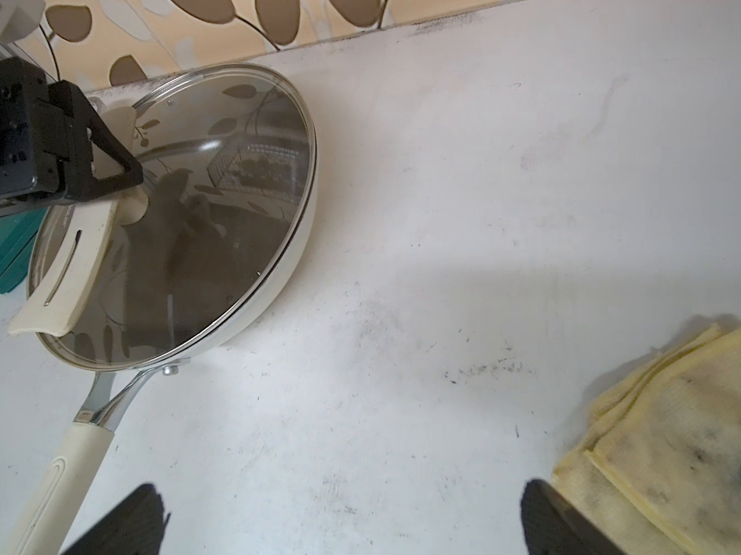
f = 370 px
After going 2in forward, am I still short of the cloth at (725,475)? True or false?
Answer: true
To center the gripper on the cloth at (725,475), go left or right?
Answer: right
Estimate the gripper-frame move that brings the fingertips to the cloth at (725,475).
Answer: right 8.8in, down 3.7in, forward 3.4in
